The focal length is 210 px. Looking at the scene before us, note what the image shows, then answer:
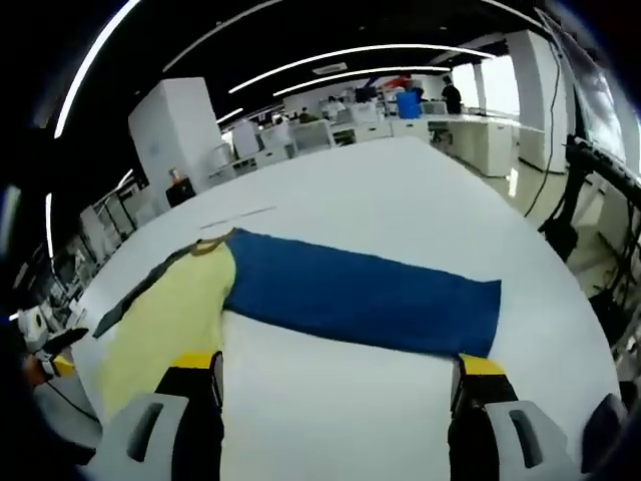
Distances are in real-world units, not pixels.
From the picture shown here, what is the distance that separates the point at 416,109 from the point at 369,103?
55.1 centimetres

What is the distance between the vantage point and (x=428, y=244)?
0.233 m

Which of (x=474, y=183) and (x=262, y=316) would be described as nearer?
(x=262, y=316)

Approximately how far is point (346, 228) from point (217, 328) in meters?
0.214

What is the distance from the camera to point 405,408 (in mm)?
117

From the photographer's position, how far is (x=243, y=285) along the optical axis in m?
0.258

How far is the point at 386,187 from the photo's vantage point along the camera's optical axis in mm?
368

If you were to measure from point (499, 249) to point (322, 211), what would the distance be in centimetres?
27.7

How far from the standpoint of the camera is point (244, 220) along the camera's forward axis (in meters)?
0.429

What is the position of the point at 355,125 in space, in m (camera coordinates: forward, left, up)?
(1.888, -0.231, 1.371)

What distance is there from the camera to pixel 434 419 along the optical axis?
103mm

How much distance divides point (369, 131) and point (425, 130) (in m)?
0.615

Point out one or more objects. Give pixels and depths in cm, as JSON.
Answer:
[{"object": "blue sleeve", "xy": [361, 291], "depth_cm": 20.5}]

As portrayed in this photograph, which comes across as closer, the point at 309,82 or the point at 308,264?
the point at 308,264

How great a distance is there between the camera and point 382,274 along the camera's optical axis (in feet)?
0.705

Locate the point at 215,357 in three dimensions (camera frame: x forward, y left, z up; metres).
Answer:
(0.088, 0.060, -0.051)

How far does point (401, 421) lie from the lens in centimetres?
11.0
